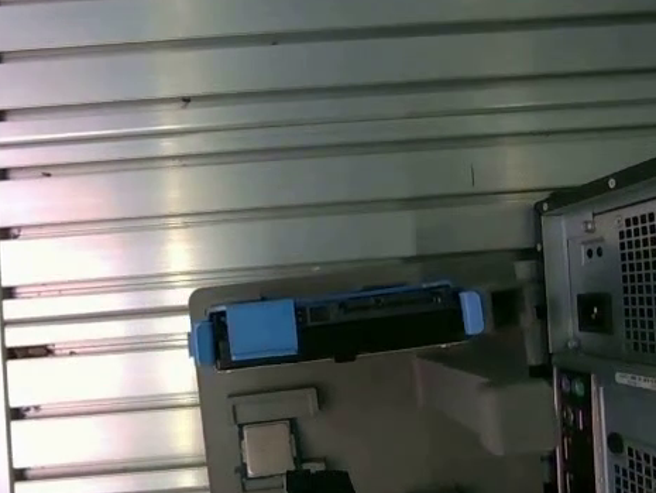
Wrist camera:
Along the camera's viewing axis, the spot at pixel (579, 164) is 40.6 cm out.
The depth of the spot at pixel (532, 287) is 39.2 cm.
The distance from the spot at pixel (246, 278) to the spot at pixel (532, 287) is 19.5 cm.
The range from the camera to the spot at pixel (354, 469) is 35.8 cm.
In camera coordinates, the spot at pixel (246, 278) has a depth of 37.2 cm.
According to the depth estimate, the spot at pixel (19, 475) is 34.6 cm from the camera.
